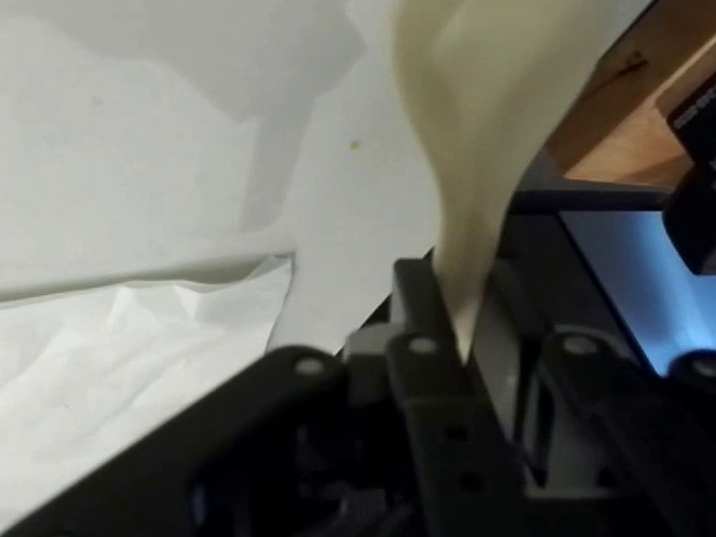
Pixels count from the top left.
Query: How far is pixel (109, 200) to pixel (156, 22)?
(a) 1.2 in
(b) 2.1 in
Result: b
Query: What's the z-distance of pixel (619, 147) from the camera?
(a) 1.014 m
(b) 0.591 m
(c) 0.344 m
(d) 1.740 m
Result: c
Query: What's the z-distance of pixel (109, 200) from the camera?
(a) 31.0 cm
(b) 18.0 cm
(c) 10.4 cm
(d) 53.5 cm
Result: b
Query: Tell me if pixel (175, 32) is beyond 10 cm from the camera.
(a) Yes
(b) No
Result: a
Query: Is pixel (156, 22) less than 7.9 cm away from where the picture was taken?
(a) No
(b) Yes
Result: a
